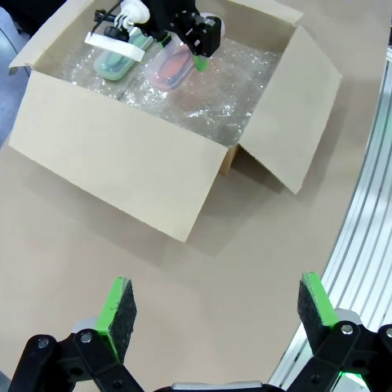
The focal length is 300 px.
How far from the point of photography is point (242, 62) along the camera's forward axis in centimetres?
48.4

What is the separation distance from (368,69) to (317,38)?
0.122 metres

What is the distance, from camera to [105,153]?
1.242 feet

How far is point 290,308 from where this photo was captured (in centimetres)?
39.3

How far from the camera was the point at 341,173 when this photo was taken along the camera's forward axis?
441 mm

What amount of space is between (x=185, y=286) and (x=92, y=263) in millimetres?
144

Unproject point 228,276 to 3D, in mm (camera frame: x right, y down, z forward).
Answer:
(45, 114, 409)

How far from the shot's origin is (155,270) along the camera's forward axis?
415 mm

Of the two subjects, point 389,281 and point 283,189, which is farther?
point 389,281

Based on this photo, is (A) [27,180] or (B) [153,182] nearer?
(B) [153,182]

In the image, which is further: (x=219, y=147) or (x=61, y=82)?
(x=61, y=82)

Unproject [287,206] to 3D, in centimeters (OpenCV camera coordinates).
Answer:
(13.8, 1.5, 43.1)

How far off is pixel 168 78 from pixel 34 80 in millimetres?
215

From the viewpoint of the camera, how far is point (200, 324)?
39.3 centimetres

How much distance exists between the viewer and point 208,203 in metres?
0.436

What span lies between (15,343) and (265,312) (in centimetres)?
41.0

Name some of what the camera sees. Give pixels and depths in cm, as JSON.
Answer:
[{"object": "box", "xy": [114, 155], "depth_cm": 37.6}]

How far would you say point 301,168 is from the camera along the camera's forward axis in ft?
1.284
